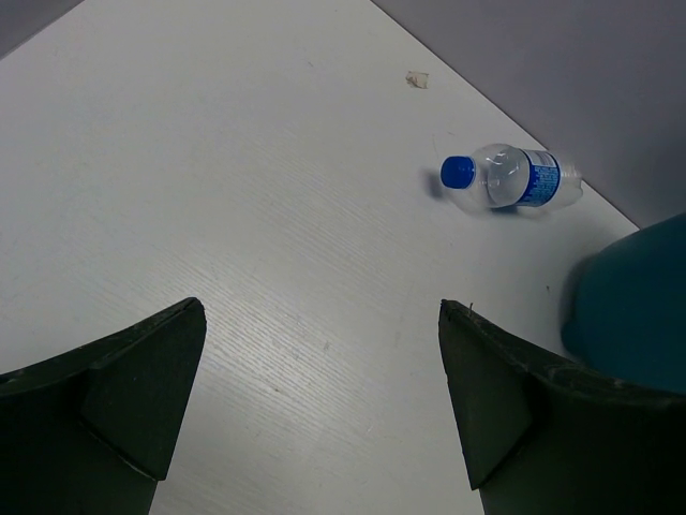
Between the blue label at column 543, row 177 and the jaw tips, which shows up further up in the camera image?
the blue label at column 543, row 177

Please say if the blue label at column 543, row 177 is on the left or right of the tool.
right

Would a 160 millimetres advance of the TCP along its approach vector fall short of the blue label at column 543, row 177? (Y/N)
Y

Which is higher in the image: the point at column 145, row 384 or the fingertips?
the fingertips

